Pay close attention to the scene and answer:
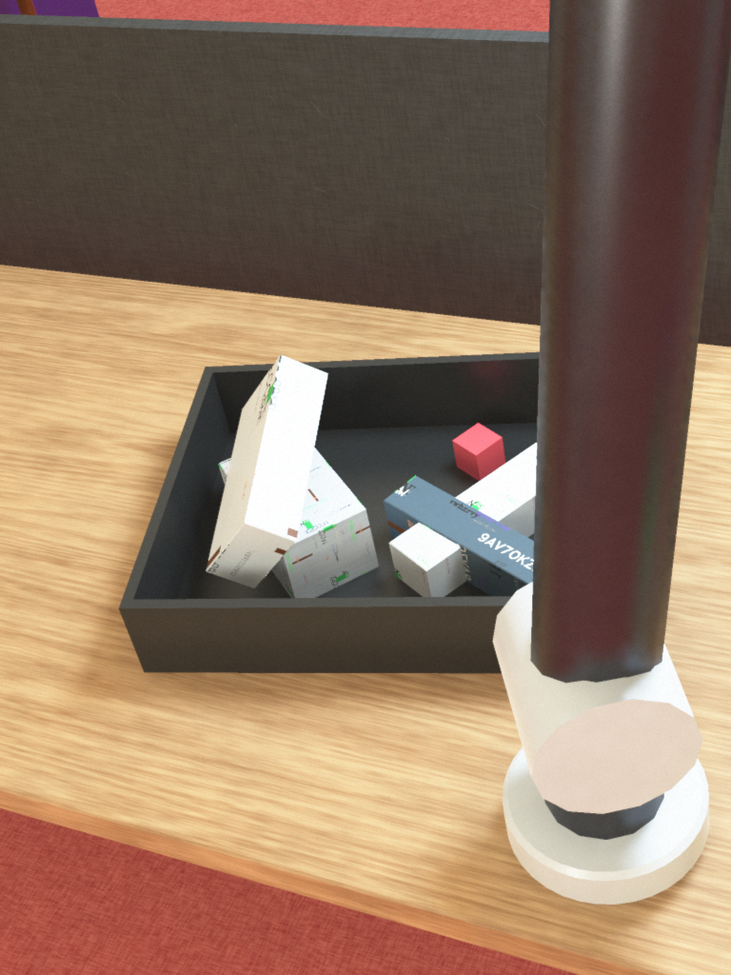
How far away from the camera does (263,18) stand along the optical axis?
384.9cm

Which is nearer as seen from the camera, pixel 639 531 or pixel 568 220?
pixel 568 220

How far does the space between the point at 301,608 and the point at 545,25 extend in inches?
107.64

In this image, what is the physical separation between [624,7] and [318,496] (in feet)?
2.164

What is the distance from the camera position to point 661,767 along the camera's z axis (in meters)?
0.917

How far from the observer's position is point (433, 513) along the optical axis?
4.035 feet

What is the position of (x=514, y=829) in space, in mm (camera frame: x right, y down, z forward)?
(99, 227, 1007)

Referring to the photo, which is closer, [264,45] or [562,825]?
[562,825]

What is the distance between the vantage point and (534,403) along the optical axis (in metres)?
1.343

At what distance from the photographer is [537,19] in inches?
141.27

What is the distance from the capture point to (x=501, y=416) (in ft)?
4.459

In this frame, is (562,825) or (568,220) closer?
(568,220)

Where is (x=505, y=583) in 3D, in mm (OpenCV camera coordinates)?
(109, 74, 1179)

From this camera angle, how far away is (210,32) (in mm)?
1496

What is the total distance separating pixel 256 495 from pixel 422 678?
189mm

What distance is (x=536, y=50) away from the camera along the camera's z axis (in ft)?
4.484

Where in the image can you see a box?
(267,473)

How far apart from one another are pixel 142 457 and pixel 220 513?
0.207m
